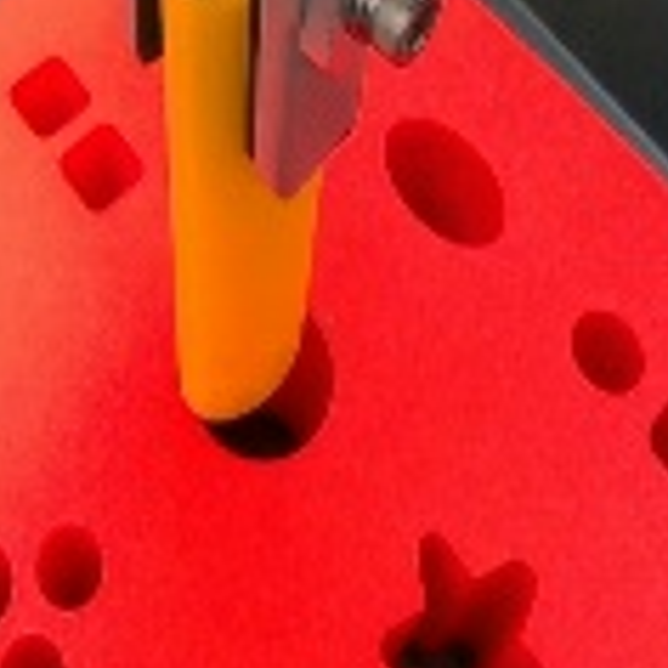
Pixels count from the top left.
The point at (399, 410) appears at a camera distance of 220 millimeters.
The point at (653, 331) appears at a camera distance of 241 millimeters.
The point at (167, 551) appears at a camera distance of 197 millimeters.
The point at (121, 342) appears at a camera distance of 215 millimeters.
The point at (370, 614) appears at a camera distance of 200 millimeters.
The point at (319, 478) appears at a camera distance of 210 millimeters.
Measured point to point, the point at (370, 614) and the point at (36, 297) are 99 millimeters apart.
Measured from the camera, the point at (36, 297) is 215 millimeters away.
